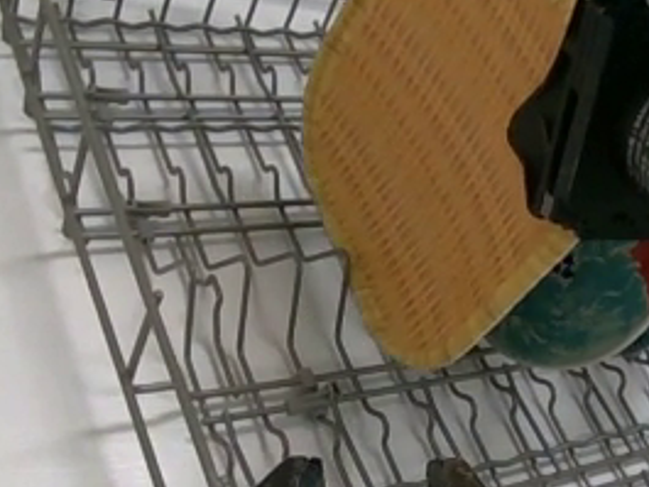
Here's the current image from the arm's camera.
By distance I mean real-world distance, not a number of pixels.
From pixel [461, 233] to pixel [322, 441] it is 13 centimeters.
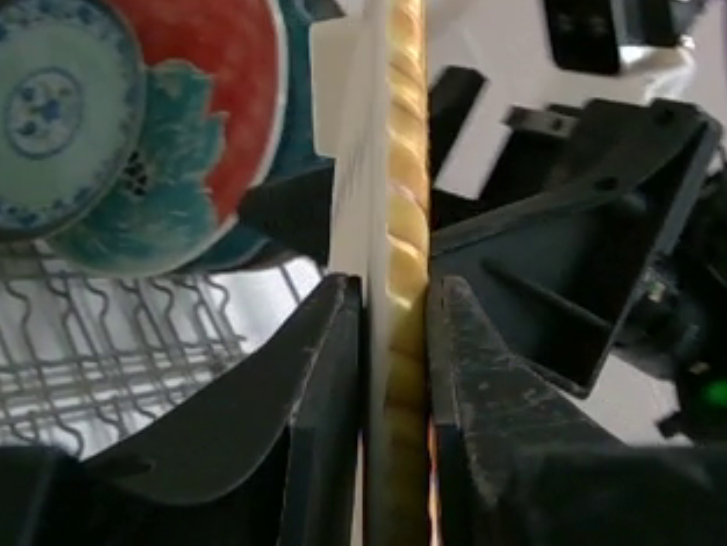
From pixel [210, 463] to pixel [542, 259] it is 21 centimeters.
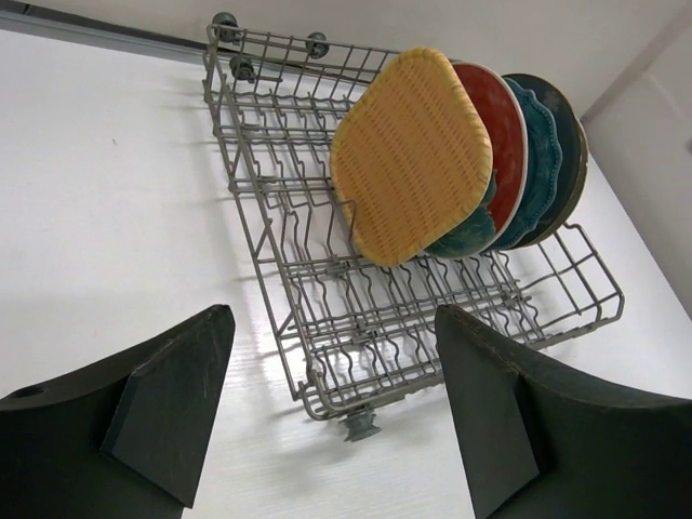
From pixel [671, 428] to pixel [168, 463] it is 10 centimeters.
